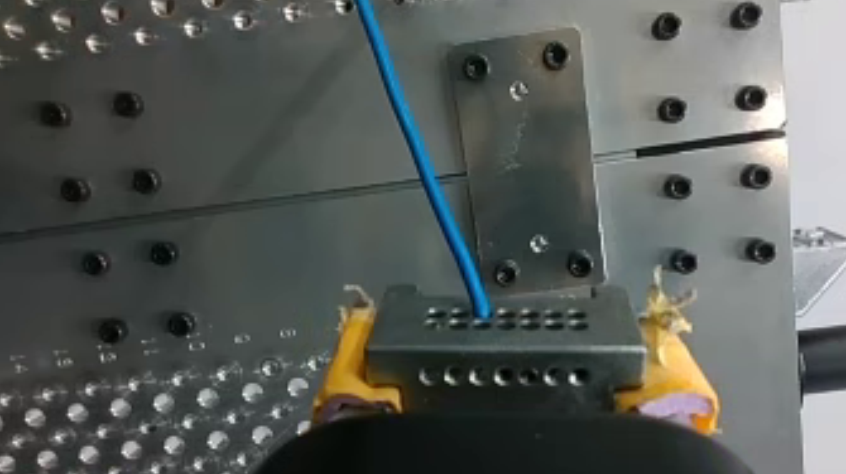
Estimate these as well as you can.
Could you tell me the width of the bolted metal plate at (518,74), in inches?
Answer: 2.0 inches
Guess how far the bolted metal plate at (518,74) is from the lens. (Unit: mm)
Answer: 292 millimeters
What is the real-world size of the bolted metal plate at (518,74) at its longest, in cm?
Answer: 9.8 centimeters
